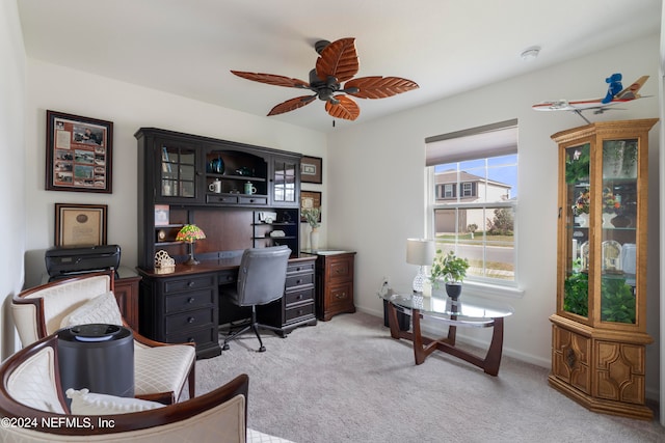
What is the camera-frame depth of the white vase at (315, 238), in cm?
438.7
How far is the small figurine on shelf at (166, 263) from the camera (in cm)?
300.5
